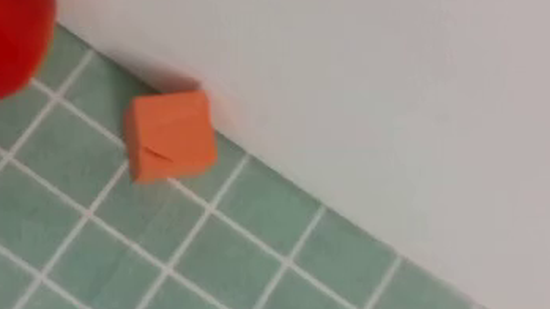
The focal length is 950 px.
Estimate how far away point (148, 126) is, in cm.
47.3
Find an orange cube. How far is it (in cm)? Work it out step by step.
Pixel: (167, 126)
Edge pixels: (126, 142), (212, 128)
Apparent size = sqrt((212 - 126)^2 + (142 - 128)^2) = 87 px
Actual size: about 4.4 cm
Distance = focal length * actual size / apparent size = 950 * 4.4 / 87 = 48.0 cm
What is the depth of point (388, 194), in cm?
45.7
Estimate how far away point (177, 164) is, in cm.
46.9
